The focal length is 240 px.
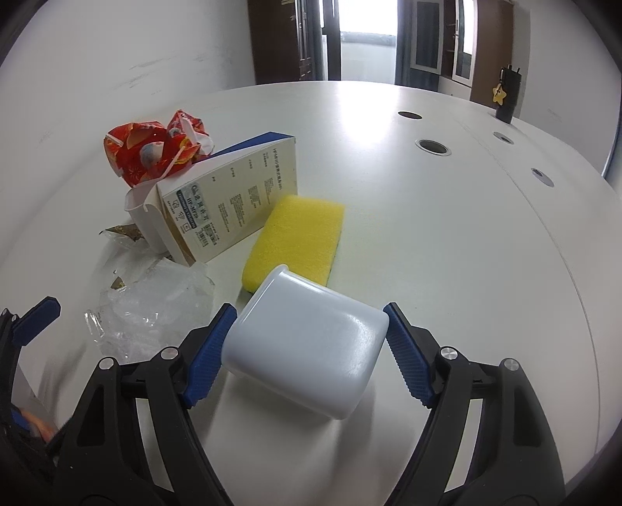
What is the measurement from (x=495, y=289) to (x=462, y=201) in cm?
12.5

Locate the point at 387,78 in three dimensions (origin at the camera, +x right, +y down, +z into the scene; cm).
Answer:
(105.0, -225.1, 250.8)

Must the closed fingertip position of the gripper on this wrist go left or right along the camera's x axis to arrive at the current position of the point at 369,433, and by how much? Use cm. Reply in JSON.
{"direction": "right", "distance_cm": 3.3}

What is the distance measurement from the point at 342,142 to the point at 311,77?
2607 mm

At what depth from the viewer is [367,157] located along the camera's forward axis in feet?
1.018

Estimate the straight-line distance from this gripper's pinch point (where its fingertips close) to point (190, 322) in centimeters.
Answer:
8.4

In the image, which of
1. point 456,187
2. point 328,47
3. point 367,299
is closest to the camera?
point 367,299

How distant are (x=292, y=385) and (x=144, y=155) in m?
0.230

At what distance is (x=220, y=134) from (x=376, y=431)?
0.507 metres

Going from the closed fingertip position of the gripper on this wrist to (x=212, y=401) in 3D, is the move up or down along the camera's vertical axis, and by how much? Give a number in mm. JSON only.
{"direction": "down", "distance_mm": 62}

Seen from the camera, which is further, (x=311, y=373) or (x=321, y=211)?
(x=321, y=211)

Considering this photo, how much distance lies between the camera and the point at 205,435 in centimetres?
10.2

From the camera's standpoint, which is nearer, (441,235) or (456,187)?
(441,235)

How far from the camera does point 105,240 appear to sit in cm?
22.9

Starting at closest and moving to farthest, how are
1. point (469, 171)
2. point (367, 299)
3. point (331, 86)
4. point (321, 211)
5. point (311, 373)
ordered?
point (311, 373) < point (367, 299) < point (321, 211) < point (469, 171) < point (331, 86)

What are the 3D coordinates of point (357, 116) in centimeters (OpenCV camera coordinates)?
(10.2, -27.3, 44.3)

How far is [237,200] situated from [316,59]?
312.5cm

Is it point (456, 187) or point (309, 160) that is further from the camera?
point (309, 160)

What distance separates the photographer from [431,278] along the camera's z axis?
0.174 meters

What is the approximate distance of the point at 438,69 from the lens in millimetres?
1902

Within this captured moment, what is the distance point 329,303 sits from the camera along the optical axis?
0.101 meters

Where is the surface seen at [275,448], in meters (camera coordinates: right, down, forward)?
(-0.020, 0.116, 0.099)

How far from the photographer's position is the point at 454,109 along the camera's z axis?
0.553m

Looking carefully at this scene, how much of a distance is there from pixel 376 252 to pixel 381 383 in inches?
4.23

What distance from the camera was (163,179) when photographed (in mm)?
157

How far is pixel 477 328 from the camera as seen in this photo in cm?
13.9

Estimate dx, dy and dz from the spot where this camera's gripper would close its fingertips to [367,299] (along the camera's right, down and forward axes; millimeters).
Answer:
(41, 2, 37)
